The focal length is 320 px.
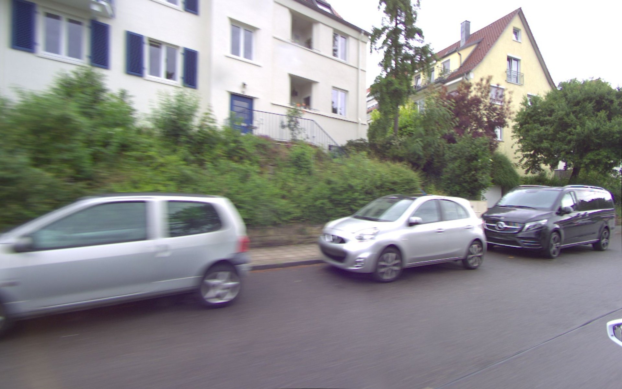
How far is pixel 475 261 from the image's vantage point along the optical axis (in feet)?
22.9

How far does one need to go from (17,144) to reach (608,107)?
85.0ft

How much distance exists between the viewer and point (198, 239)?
400 cm

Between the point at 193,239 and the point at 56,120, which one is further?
the point at 56,120

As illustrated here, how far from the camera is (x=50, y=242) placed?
10.6ft

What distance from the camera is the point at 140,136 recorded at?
821 cm

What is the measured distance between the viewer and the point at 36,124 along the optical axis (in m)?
6.85

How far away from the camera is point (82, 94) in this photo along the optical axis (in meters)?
8.02

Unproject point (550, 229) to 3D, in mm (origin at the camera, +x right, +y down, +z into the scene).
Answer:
(6175, 823, 8315)

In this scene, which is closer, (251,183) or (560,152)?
(251,183)

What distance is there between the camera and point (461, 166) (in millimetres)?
13434

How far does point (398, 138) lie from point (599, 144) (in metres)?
12.1

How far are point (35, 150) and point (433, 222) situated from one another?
829cm

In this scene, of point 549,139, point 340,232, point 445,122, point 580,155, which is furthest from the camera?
point 549,139

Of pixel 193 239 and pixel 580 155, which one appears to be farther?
pixel 580 155

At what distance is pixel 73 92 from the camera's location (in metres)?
7.87

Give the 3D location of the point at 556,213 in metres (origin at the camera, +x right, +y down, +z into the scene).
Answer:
(6.52, 0.42, 8.57)

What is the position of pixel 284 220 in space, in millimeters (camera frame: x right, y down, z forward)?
(-793, 625, 8719)

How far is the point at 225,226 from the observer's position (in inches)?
166

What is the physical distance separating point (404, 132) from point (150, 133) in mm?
11093

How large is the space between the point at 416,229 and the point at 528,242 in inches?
169

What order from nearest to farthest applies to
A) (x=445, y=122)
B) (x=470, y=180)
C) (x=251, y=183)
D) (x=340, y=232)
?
(x=340, y=232)
(x=251, y=183)
(x=470, y=180)
(x=445, y=122)

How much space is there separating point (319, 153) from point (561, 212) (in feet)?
24.4
